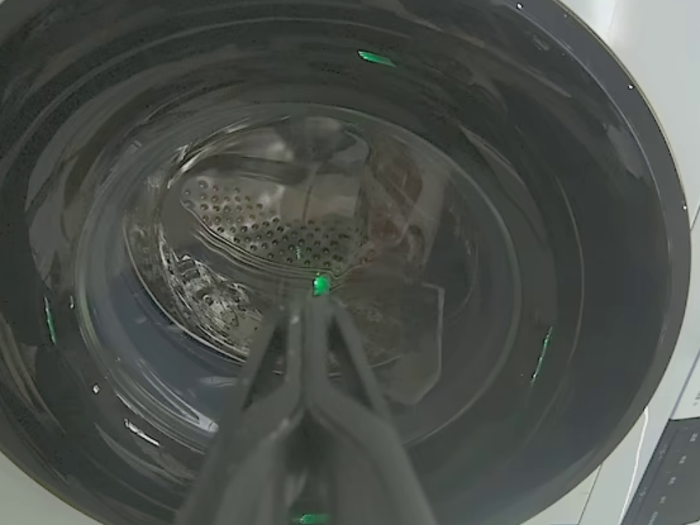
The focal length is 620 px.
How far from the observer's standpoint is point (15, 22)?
0.304 meters

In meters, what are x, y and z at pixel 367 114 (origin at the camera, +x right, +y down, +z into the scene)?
(0.010, -0.084, 0.356)

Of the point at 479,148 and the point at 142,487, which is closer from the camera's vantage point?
the point at 479,148

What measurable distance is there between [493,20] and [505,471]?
12.69 inches

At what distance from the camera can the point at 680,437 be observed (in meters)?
0.521

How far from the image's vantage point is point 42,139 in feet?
1.147

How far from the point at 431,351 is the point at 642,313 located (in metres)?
0.152

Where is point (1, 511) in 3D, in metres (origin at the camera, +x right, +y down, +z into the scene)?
(-0.347, 0.249, 0.593)

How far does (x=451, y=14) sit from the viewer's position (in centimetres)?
30.3

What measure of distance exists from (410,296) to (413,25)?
20.9 cm

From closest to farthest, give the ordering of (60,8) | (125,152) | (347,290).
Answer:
(60,8)
(125,152)
(347,290)

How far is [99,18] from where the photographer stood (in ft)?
0.995

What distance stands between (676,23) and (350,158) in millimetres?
193

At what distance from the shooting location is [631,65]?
0.338 m

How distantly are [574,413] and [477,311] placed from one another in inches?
3.77

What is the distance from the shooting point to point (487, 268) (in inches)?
16.57

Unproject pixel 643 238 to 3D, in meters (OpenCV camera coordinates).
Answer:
(0.166, -0.013, 0.361)

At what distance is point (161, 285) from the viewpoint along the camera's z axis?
0.471 m

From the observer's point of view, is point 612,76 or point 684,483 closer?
point 612,76

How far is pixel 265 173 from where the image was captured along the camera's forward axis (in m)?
0.420

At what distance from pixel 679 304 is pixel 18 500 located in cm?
59.1

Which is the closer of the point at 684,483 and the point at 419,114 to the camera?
the point at 419,114

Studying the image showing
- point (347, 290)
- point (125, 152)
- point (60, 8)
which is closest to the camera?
point (60, 8)
